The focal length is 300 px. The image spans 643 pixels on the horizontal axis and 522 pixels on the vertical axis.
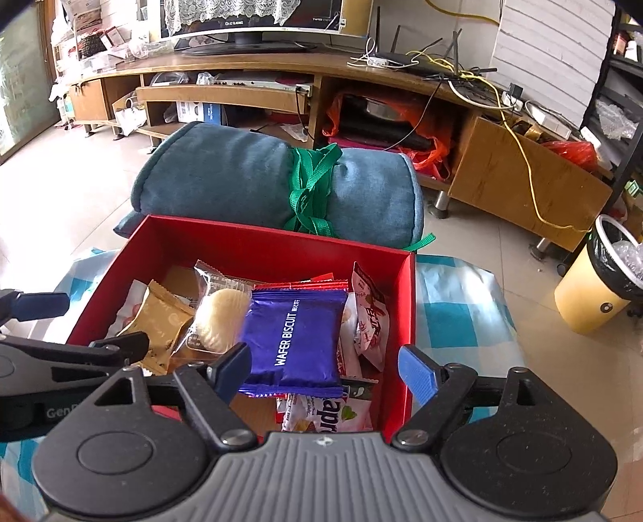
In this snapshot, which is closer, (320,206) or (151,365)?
(151,365)

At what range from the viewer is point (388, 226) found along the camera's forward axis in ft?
1.113

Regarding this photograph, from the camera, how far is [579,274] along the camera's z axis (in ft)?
1.973

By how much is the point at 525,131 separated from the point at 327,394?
726 mm

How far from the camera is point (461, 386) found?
7.8 centimetres

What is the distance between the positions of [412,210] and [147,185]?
0.314 metres

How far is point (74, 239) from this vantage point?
70.5 centimetres

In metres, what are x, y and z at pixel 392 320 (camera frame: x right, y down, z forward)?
(0.064, 0.039, 0.276)

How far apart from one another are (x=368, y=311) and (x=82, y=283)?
14.16 inches

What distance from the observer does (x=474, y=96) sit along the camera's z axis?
22.43 inches

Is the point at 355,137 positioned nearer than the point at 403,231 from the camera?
No

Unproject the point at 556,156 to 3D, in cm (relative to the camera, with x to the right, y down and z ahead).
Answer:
(55.0, -29.0, 50.2)

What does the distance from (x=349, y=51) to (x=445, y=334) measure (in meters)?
0.971

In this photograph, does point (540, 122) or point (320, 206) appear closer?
point (320, 206)

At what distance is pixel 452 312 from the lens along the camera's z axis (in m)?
0.307

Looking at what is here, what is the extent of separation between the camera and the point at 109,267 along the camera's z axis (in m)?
0.236

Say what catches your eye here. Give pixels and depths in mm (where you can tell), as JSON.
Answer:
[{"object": "blue wafer biscuit packet", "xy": [297, 337], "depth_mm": 199}, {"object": "long wooden TV cabinet", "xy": [522, 176], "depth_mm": 585}, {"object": "yellow waste bin", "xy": [591, 289]}]

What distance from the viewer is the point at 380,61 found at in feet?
2.067
